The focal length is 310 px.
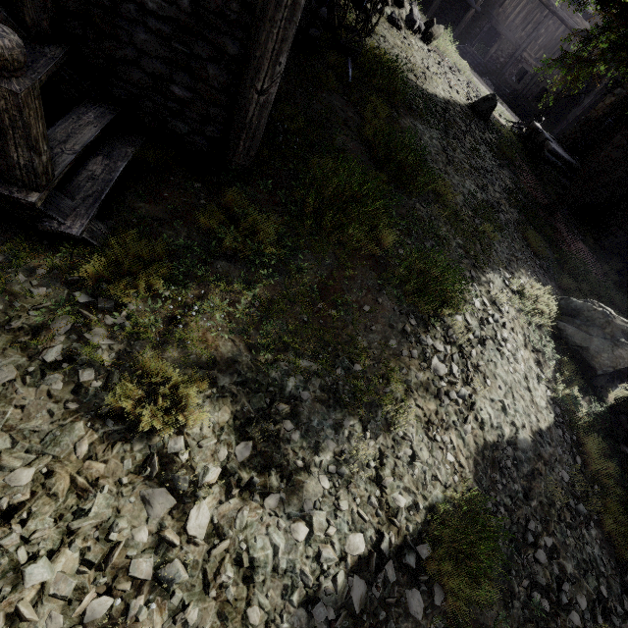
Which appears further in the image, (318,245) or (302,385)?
(318,245)

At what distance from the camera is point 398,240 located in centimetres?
595

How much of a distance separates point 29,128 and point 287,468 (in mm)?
3990

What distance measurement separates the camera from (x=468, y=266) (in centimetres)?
694

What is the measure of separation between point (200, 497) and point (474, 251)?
290 inches

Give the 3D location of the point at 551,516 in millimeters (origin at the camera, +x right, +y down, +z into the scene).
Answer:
(3597, 3063, 4746)

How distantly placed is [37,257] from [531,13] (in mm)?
34102

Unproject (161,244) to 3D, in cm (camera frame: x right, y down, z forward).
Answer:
(-190, -86, 391)

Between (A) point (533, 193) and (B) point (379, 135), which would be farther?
(A) point (533, 193)

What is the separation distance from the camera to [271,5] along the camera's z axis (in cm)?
354

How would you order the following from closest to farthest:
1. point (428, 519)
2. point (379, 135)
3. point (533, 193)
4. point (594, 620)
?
point (428, 519), point (594, 620), point (379, 135), point (533, 193)

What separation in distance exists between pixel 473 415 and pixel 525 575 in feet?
6.82

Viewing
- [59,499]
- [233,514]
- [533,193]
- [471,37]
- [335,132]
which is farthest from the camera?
[471,37]

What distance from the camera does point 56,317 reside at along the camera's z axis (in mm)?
3160

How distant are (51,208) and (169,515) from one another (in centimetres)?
334

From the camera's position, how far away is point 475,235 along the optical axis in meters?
7.82

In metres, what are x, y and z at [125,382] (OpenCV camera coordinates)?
(-1.80, 0.65, 2.99)

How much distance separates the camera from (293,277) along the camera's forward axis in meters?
4.69

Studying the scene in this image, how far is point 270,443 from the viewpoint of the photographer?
11.5ft

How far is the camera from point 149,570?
2514 millimetres

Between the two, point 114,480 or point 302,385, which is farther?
point 302,385

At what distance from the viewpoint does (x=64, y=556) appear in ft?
7.77

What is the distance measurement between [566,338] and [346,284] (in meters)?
6.12
